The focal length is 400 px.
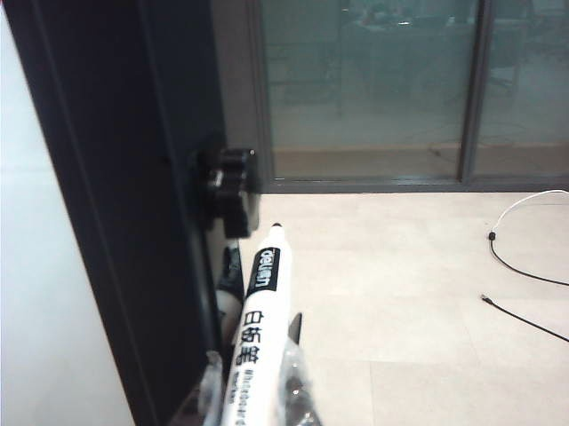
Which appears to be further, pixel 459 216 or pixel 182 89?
pixel 459 216

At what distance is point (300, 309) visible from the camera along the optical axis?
141.5 centimetres

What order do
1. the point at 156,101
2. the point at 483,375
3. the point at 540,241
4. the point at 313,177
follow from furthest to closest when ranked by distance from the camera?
the point at 313,177
the point at 540,241
the point at 483,375
the point at 156,101

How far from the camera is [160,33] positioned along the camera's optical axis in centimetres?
7.3

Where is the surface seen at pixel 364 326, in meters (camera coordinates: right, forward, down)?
(0.243, 1.324, 0.375)

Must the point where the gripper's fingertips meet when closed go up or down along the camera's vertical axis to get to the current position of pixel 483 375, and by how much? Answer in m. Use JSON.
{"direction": "down", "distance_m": 0.423}

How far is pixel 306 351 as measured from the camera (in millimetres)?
1236

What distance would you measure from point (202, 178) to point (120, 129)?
0.020 m

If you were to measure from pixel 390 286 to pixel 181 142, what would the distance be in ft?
4.953

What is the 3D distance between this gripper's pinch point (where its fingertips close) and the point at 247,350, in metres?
0.015

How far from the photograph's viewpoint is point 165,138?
7.7 centimetres

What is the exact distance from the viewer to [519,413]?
103.1cm

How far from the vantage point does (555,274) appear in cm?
155.9

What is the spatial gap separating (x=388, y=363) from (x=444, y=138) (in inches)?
52.56

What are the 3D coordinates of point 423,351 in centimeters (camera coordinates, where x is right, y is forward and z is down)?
(40.4, 122.5, 42.1)

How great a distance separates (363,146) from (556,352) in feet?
4.193

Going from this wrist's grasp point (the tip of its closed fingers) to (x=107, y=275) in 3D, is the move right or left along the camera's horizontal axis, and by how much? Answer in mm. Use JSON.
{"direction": "left", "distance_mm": 35}

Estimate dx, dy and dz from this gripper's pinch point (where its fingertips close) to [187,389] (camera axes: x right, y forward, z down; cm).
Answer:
(-1.9, 1.4, 1.1)

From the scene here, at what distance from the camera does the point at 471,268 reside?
1.604m

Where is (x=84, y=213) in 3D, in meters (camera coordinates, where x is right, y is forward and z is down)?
(-0.046, 0.091, 0.000)

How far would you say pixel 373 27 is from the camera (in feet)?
6.183

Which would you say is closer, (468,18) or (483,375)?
(483,375)

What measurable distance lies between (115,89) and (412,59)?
2.083m

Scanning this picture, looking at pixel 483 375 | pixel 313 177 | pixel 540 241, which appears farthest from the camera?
pixel 313 177

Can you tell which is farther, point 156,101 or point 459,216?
point 459,216

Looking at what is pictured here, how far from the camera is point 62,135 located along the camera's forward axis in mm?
83

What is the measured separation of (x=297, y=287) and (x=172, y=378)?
4.725ft
